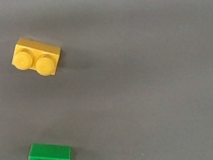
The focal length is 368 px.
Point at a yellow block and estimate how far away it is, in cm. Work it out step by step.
Location: (37, 57)
Edge pixels: (13, 51), (58, 63)
Apparent size = √((58 − 13)² + (63 − 51)²) = 47 px
Real size ≈ 6.4 cm
Distance = focal length × real size / apparent size = 368 × 6.4 / 47 = 50.1 cm
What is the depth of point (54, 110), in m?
0.57
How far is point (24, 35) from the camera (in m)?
0.54
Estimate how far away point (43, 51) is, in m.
0.51
